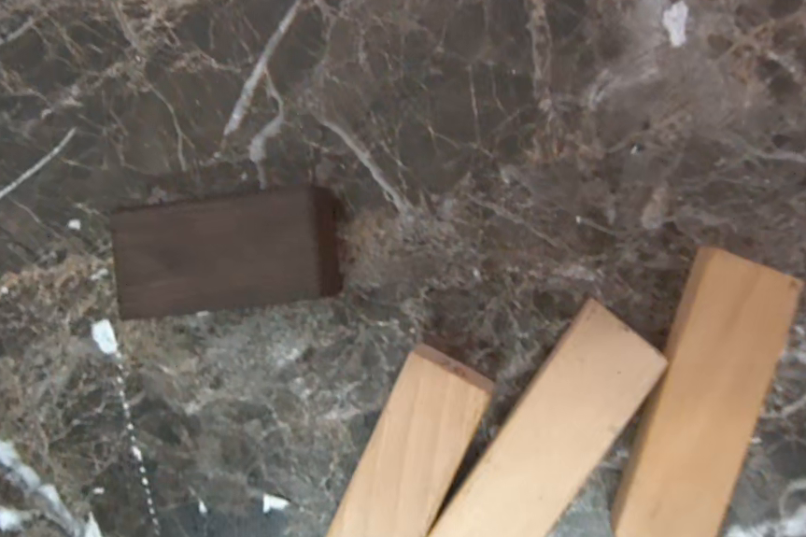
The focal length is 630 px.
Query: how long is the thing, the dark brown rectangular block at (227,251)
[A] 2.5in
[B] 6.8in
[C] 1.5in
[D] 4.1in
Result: [A] 2.5in
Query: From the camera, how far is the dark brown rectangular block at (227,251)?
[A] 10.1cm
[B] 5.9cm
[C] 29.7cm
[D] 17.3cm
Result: [D] 17.3cm
